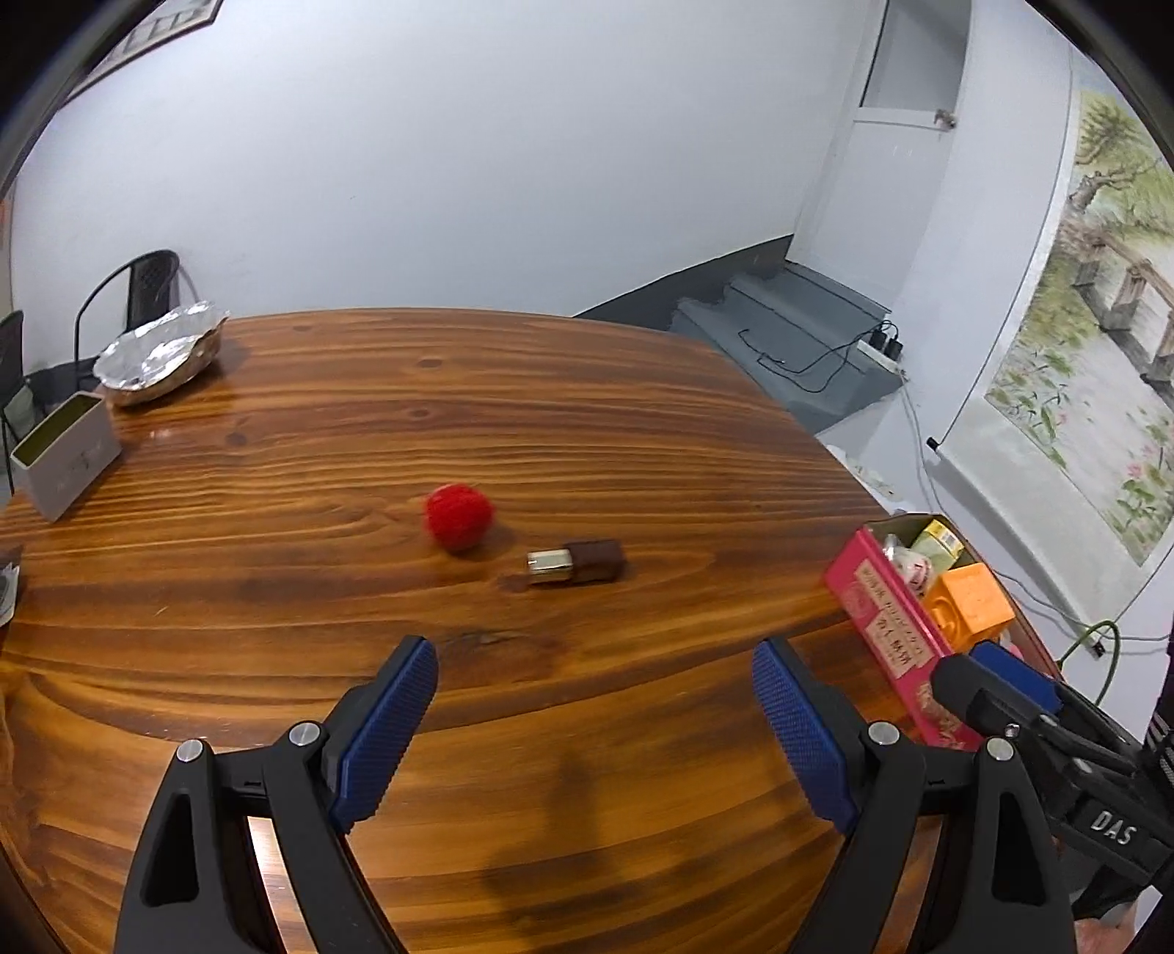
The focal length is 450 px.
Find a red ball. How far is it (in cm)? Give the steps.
Position in the image: (458, 514)
Edge pixels: (438, 488), (479, 542)
Size in the image = √((479 - 438)² + (542 - 488)²) = 68 px
True size ≈ 4.0 cm
Depth = focal length · true size / size in the image = 450 · 4.0 / 68 = 26.5 cm
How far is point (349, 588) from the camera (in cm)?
23.0
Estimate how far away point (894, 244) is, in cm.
117.0
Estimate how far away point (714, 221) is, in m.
1.59
